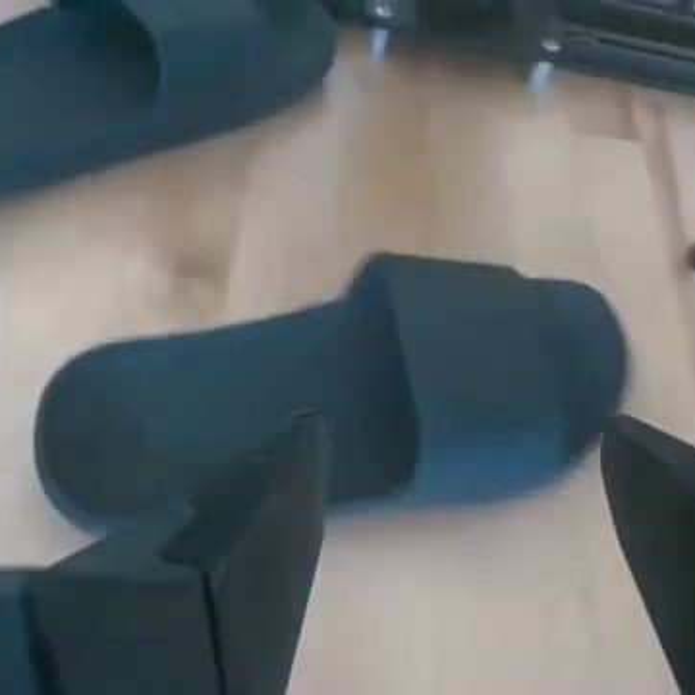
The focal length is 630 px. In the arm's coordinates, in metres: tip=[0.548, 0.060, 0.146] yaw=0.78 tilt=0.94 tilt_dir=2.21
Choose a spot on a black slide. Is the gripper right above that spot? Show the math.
Black slide: pixel (456, 365)
Where the gripper would land: (365, 607)
Error right in the image ≈ 0.022 m
Error up in the image ≈ 0.072 m
Image right, in the arm's axes = (cos(yaw), sin(yaw)) = (cos(0.78), sin(0.78)) = (0.711, 0.703)
Image up, in the arm's axes = (-sin(yaw), cos(yaw)) = (-0.703, 0.711)
Move = error right × image right + error up × image up = 0.022 × (0.711, 0.703) + 0.072 × (-0.703, 0.711) = (-0.035, 0.067) m
Goal = tip + move = (0.548, 0.060) + (-0.035, 0.067) = (0.513, 0.127) m
Distance to move = √((-0.035)² + 0.067²) = 0.076 m
Lined up (within 0.02 m)? 0.076 ≥ 0.02, so no
